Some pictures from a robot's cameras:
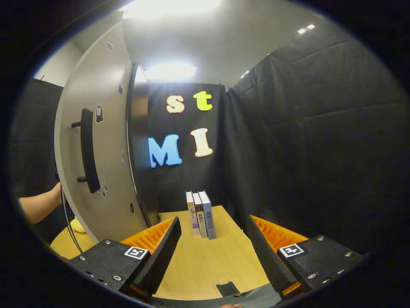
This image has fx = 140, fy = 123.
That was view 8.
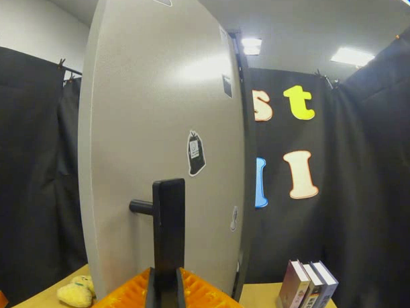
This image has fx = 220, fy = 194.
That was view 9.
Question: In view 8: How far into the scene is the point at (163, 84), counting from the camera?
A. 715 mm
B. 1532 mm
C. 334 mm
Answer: A

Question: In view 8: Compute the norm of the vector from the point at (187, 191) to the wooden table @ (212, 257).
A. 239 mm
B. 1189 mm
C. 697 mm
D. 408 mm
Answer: D

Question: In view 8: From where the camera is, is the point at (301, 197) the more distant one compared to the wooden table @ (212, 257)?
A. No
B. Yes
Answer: B

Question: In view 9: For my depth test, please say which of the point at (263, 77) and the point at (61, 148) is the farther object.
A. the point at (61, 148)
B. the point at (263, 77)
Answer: B

